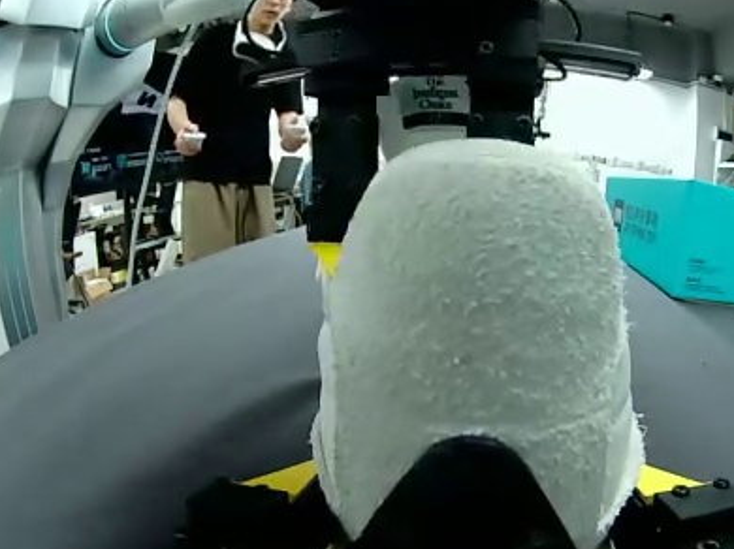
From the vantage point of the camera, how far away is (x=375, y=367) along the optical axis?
71 mm

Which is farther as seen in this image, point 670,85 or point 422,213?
point 670,85

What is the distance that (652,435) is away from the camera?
14.1cm

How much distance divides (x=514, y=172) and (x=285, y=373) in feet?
0.646

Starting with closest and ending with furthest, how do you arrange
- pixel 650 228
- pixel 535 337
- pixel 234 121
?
1. pixel 535 337
2. pixel 650 228
3. pixel 234 121

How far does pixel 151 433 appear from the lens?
17.2 cm

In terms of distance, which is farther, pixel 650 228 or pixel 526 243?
pixel 650 228

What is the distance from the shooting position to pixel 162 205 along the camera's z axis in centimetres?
397.2

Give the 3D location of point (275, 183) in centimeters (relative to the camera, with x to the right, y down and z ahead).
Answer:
(-58.9, -56.7, 240.4)

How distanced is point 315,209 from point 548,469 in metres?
0.117

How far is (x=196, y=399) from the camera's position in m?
0.204

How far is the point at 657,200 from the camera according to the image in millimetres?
397

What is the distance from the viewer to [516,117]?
116mm

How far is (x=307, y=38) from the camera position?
12.4 cm

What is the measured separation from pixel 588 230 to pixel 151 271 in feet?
8.734

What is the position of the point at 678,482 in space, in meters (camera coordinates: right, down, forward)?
(0.073, 0.051, 0.064)

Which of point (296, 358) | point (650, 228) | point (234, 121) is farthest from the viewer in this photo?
point (234, 121)

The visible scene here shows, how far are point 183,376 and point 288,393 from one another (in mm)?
79

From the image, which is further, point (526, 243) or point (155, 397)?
point (155, 397)

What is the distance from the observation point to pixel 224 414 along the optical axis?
7.48 inches

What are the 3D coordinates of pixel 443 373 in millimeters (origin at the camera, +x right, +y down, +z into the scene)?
(13, 17, 65)

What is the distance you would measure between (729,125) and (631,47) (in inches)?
62.18

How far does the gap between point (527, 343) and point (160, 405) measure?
0.210 meters
